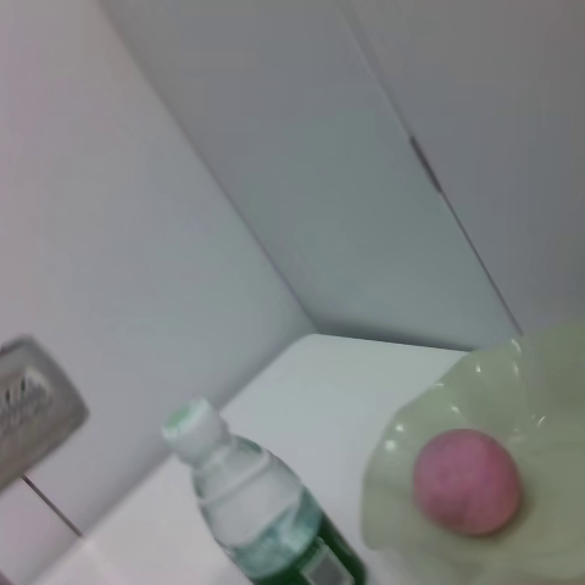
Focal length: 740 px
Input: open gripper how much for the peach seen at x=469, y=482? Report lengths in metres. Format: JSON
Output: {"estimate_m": 0.067}
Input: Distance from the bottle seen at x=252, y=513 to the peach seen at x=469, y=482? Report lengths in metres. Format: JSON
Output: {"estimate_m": 0.130}
